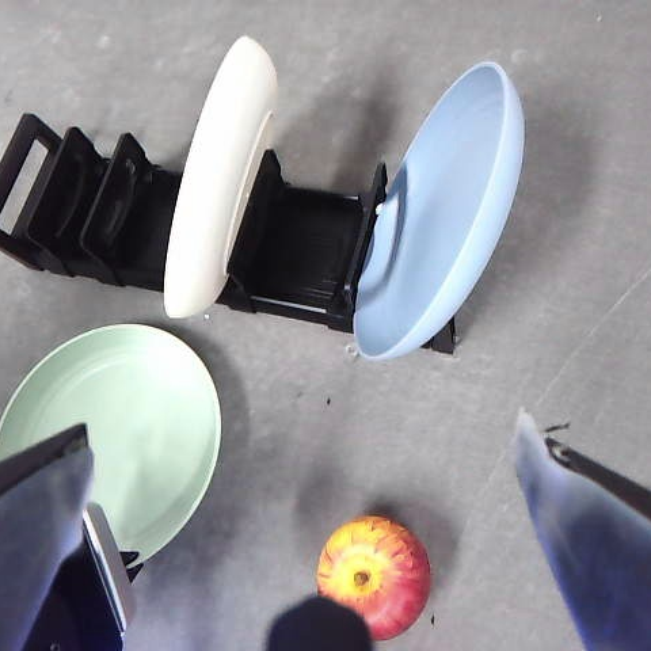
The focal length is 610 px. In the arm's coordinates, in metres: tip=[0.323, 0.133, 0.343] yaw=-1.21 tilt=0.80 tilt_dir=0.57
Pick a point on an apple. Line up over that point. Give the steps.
Apple: at (375, 574)
Where the gripper would land: (399, 535)
Gap right in the picture ≈ -0.016 m
Gap up in the picture ≈ -0.022 m
Picture right, in the arm's axes = (cos(yaw), sin(yaw)) = (cos(-1.21), sin(-1.21)) = (0.353, -0.936)
Picture up, in the arm's axes = (-sin(yaw), cos(yaw)) = (0.936, 0.353)
Move = gap right * picture right + gap up * picture up = -0.016 * (0.353, -0.936) + (-0.022) * (0.936, 0.353) = (-0.026, 0.007) m
Target = tip + move = (0.323, 0.133) + (-0.026, 0.007) = (0.297, 0.140) m
Length of the move = sqrt((-0.026)^2 + 0.007^2) = 0.027 m
Already lined up (within 0.02 m)? 0.027 >= 0.02, so no
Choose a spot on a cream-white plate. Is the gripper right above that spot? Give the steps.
Cream-white plate: at (221, 168)
Where the gripper would land: (399, 535)
Gap right in the picture ≈ -0.079 m
Gap up in the picture ≈ 0.185 m
Picture right, in the arm's axes = (cos(yaw), sin(yaw)) = (cos(-1.21), sin(-1.21)) = (0.353, -0.936)
Picture up, in the arm's axes = (-sin(yaw), cos(yaw)) = (0.936, 0.353)
Move = gap right * picture right + gap up * picture up = -0.079 * (0.353, -0.936) + 0.185 * (0.936, 0.353) = (0.145, 0.139) m
Target = tip + move = (0.323, 0.133) + (0.145, 0.139) = (0.468, 0.272) m
Length of the move = sqrt(0.145^2 + 0.139^2) = 0.201 m
Lined up (within 0.02 m)? 0.201 >= 0.02, so no
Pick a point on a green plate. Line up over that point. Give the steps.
Green plate: at (111, 422)
Where the gripper would land: (399, 535)
Gap right in the picture ≈ -0.236 m
Gap up in the picture ≈ 0.096 m
Picture right, in the arm's axes = (cos(yaw), sin(yaw)) = (cos(-1.21), sin(-1.21)) = (0.353, -0.936)
Picture up, in the arm's axes = (-sin(yaw), cos(yaw)) = (0.936, 0.353)
Move = gap right * picture right + gap up * picture up = -0.236 * (0.353, -0.936) + 0.096 * (0.936, 0.353) = (0.007, 0.255) m
Target = tip + move = (0.323, 0.133) + (0.007, 0.255) = (0.330, 0.388) m
Length of the move = sqrt(0.007^2 + 0.255^2) = 0.255 m
Already lined up (within 0.02 m)? 0.255 >= 0.02, so no
